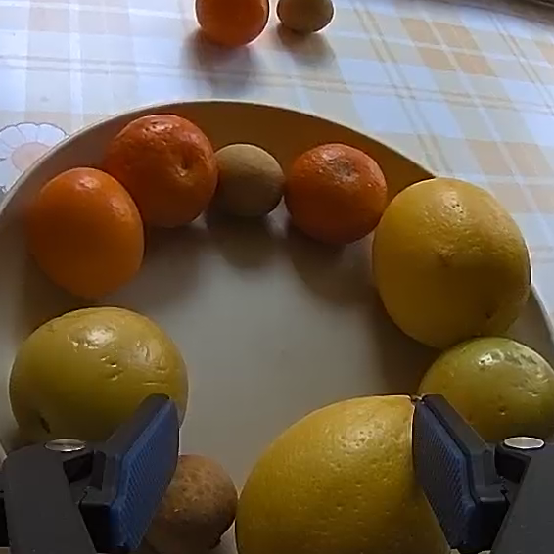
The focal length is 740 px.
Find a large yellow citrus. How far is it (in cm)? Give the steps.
Pixel: (449, 254)
Edges: (374, 279), (524, 242)
Apparent size = sqrt((524 - 374)**2 + (279 - 242)**2) = 154 px
True size ~ 5.2 cm
Distance from the camera = focal length * true size / apparent size = 740 * 5.2 / 154 = 25.0 cm
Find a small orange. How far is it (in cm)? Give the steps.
Pixel: (335, 189)
Edges: (289, 212), (383, 174)
Apparent size = sqrt((383 - 289)**2 + (212 - 174)**2) = 101 px
True size ~ 3.7 cm
Distance from the camera = focal length * true size / apparent size = 740 * 3.7 / 101 = 27.1 cm
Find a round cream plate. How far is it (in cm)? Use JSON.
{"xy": [275, 321], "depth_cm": 24.8}
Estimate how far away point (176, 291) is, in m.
0.243
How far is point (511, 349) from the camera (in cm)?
21.7
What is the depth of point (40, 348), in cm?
17.2
